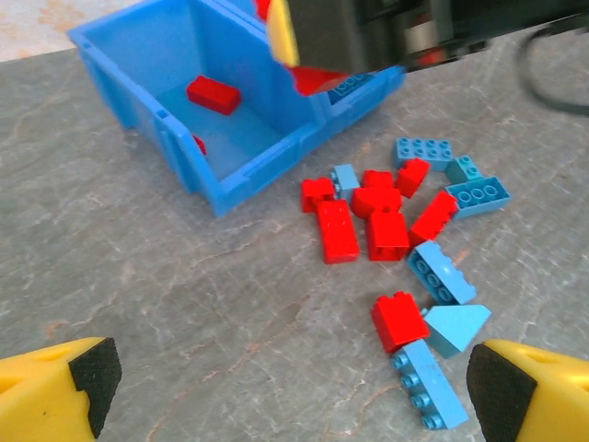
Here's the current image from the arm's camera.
gripper to the red lego located at (399,324): go left or go right? Right, judging by the image.
The gripper should point straight at the light blue slope brick located at (424,379). How far must it move in each in-plane direction in mm? Move 101 mm right and 160 mm down.
